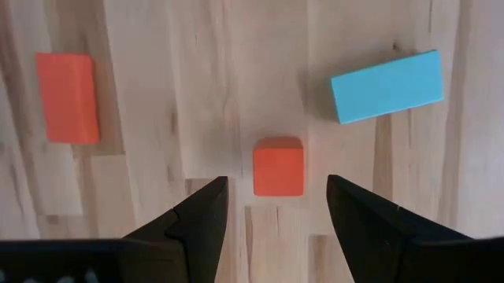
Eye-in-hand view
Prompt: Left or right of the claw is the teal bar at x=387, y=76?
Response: Right, judging by the image.

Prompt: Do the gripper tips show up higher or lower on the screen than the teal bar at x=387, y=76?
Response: The gripper tips are lower in the camera image.

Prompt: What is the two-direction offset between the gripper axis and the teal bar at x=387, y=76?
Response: You'd move 6.6 cm right and 3.9 cm up.

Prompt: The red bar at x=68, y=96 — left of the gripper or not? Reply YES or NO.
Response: YES

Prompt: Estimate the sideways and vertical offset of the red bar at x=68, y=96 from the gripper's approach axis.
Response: Move the gripper 13.9 cm left and 2.5 cm up.

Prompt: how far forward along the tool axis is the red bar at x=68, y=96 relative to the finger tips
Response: Close to 7.4 cm.

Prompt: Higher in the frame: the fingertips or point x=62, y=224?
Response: In the frame, the fingertips appear higher than point x=62, y=224.

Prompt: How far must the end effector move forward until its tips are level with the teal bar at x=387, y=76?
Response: Something like 5.8 cm.

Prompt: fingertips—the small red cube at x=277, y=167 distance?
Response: Looks like 4.1 cm.

